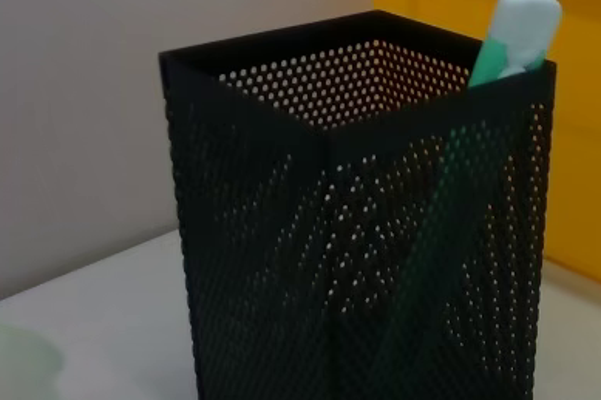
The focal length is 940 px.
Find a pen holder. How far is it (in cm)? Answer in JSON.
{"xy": [349, 183], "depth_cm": 19.8}
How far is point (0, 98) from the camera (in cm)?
32.0
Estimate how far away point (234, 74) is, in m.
0.251
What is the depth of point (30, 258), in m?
0.345
